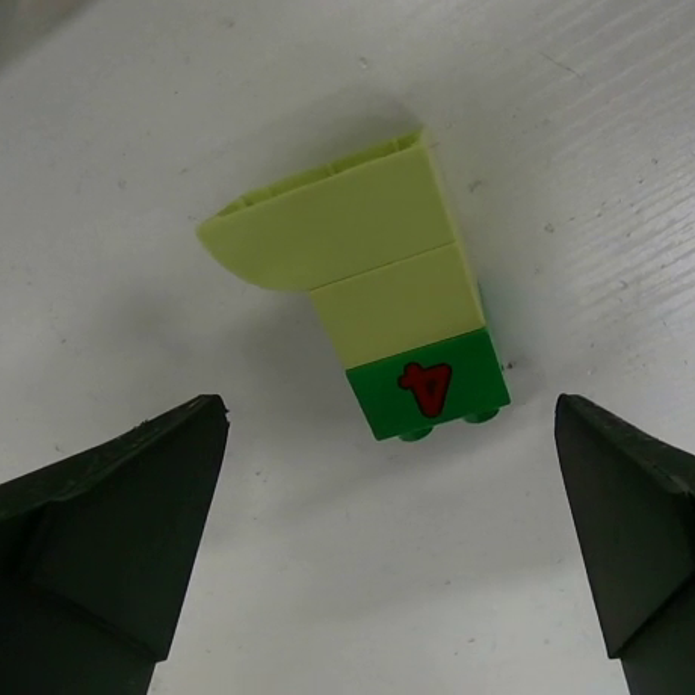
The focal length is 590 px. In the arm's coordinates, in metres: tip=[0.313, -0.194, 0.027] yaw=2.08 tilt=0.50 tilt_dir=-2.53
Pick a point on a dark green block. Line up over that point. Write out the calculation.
Dark green block: at (428, 386)
Spot straight below the gripper: (386, 405)
Error right in the image ~ 0.010 m
Error up in the image ~ 0.013 m
Image right, in the arm's axes = (cos(yaw), sin(yaw)) = (cos(2.08), sin(2.08)) = (-0.487, 0.873)
Image up, in the arm's axes = (-sin(yaw), cos(yaw)) = (-0.873, -0.487)
Move = error right * image right + error up * image up = 0.010 * (-0.487, 0.873) + 0.013 * (-0.873, -0.487) = (-0.016, 0.002) m
New position = tip + move = (0.313, -0.194) + (-0.016, 0.002) = (0.297, -0.192) m
Distance to move = sqrt((-0.016)**2 + 0.002**2) = 0.016 m
Lined up to begin with (within 0.02 m)? 0.016 < 0.02, so yes
